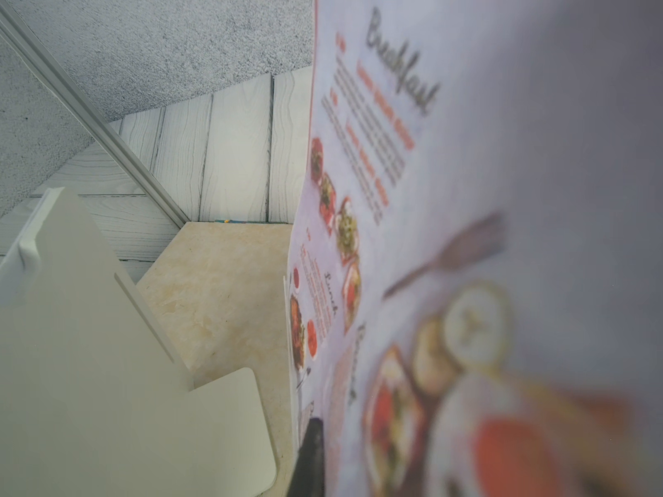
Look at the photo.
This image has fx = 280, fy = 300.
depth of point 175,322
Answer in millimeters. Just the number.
479
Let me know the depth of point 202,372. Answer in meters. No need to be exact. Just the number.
0.40
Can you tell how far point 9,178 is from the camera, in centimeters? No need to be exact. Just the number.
48
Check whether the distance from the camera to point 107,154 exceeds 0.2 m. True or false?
true
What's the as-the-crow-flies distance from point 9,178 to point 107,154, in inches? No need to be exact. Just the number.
6
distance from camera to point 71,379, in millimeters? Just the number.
157
